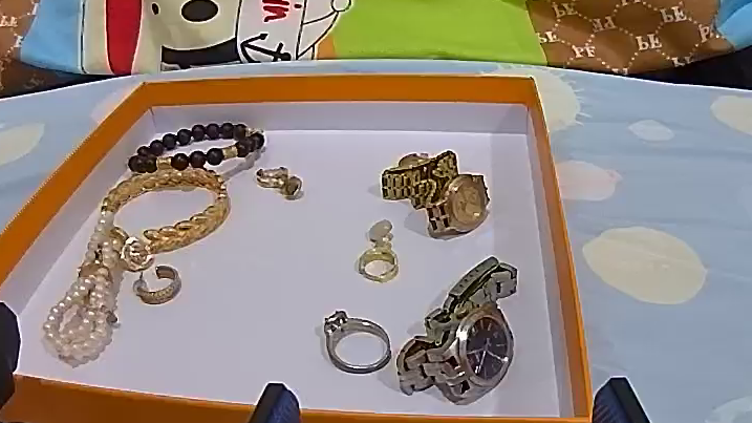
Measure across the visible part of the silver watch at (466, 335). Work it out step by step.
Physical size ≈ 3.0 cm
Endpoints: (434, 311), (509, 367)
Size in pixels = √((509 - 434)² + (367 - 311)²) = 94 px
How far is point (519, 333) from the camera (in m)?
0.212
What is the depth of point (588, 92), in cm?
36.3
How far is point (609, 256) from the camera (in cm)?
24.4
